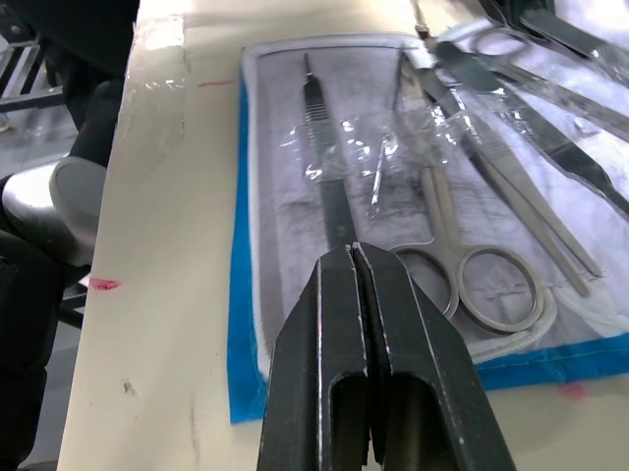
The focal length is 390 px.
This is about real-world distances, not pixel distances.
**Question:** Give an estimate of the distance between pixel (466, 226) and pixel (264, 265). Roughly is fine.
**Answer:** 0.06 meters.

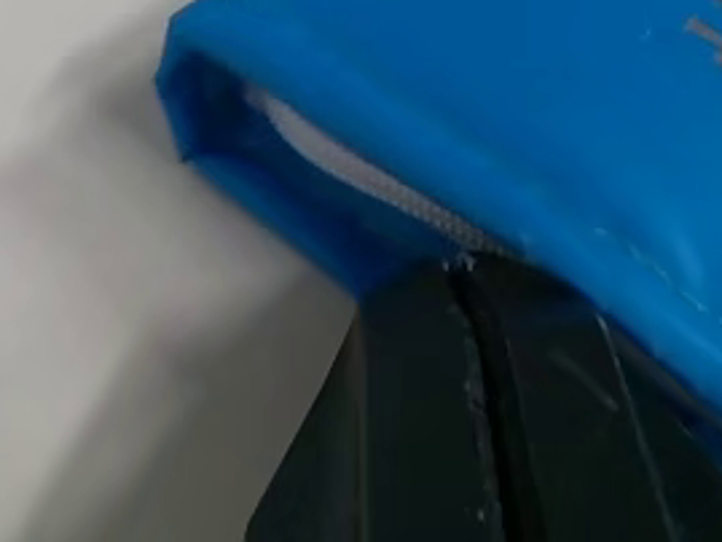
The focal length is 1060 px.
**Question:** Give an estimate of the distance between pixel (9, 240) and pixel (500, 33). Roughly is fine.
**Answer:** 0.05 meters.

